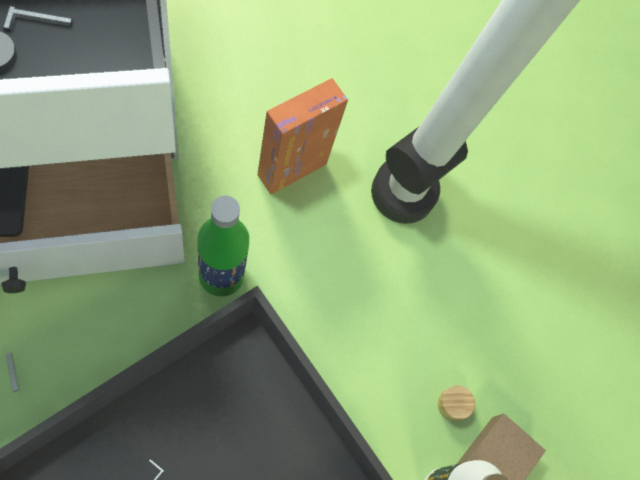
<question>How far do you reckon the box at (x=505, y=448) is from the hex key at (x=34, y=17)? Use inches.</question>
<answer>The box at (x=505, y=448) and the hex key at (x=34, y=17) are 28.0 inches apart.</answer>
<question>Is the width of the cylinder above 0.9 inches? True or false?</question>
<answer>True</answer>
<question>Tell me the distance from the viewpoint to the hex key at (x=34, y=17). Use inches.</question>
<answer>The estimated depth of the hex key at (x=34, y=17) from the camera is 26.3 inches.</answer>
